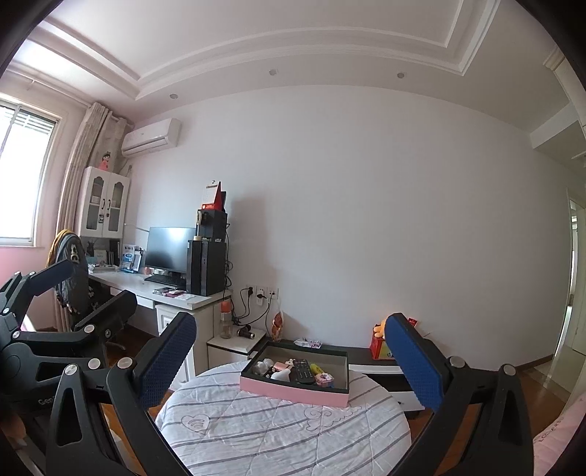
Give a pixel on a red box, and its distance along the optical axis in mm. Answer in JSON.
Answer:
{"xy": [379, 346], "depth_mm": 1302}

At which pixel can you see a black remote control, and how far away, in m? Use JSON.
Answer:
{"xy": [304, 372], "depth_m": 0.559}

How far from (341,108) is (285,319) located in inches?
70.40

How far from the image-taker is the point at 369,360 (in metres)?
1.30

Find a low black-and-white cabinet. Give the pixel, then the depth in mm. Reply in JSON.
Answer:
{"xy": [377, 366], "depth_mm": 1211}

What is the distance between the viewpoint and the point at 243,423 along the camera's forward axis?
37.6 cm

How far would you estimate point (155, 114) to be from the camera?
2025mm

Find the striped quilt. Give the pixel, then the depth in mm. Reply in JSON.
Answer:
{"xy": [278, 432], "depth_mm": 360}

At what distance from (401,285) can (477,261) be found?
0.73 m

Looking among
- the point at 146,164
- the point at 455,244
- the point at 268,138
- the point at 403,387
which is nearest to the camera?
the point at 403,387

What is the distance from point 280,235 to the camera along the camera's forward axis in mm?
1669

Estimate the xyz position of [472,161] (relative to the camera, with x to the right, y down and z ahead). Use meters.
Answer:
(1.596, -0.776, 1.360)

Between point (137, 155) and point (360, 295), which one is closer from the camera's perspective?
point (360, 295)

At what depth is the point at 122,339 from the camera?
1.73 m

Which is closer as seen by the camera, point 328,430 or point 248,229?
point 328,430

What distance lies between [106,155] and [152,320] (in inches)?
74.14

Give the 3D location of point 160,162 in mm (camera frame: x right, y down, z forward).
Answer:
(-1334, -921, 1961)

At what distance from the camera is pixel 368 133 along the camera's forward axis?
1559 mm

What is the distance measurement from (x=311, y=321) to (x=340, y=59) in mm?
2060

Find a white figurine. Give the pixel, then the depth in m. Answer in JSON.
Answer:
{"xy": [281, 374], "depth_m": 0.536}

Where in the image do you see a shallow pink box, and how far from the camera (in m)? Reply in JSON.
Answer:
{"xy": [289, 393], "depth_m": 0.485}

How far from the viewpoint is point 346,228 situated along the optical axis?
5.174 ft

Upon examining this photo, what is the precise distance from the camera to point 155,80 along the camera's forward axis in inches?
59.68
